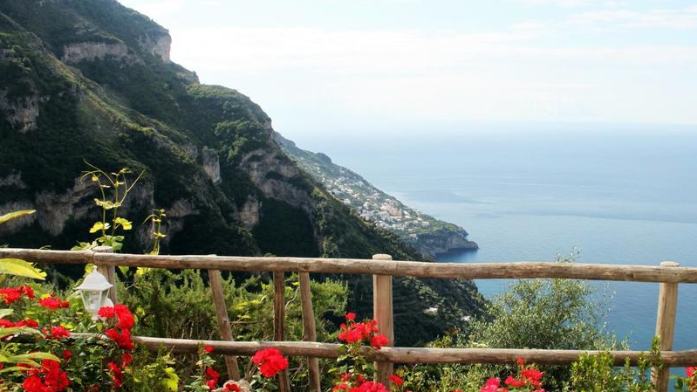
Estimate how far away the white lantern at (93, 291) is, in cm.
415.6
